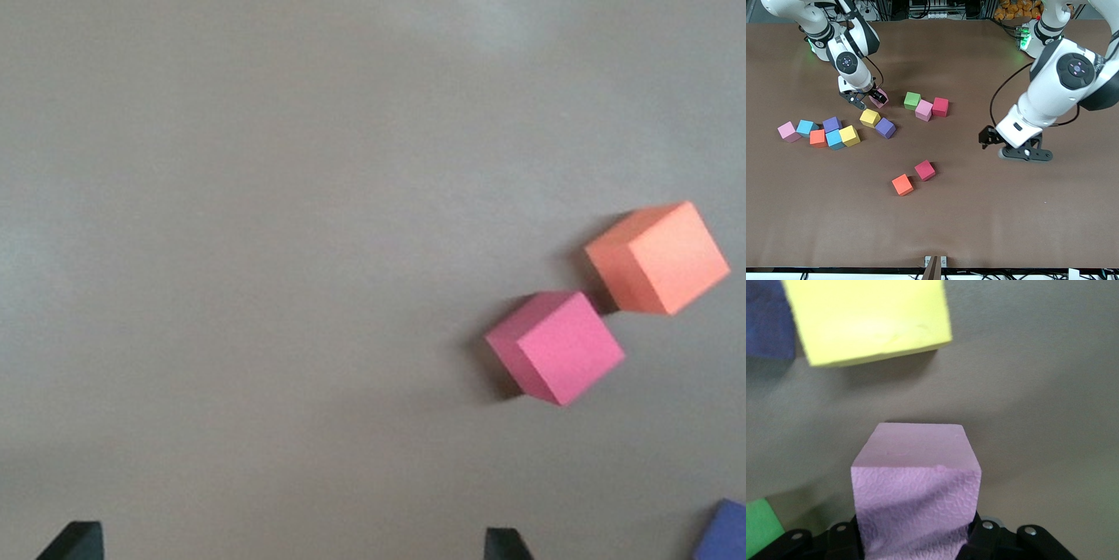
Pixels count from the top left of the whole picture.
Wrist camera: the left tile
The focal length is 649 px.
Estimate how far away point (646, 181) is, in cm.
52.8
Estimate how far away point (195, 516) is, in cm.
48.1
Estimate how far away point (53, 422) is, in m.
0.462
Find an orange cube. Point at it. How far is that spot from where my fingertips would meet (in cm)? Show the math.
Where the fingertips would meet: pixel (294, 559), depth ≈ 16.4 cm
Orange cube: pixel (656, 257), depth ≈ 46.7 cm
Forward = object depth − fingertip depth = 46.7 − 16.4 = 30.3 cm
Right of the fingertips ≈ 24.3 cm
Down from the fingertips ≈ -10.3 cm
Straight-line distance = √(forward² + right² + down²) = √(30.3² + 24.3² + (-10.3)²) = 40.2 cm
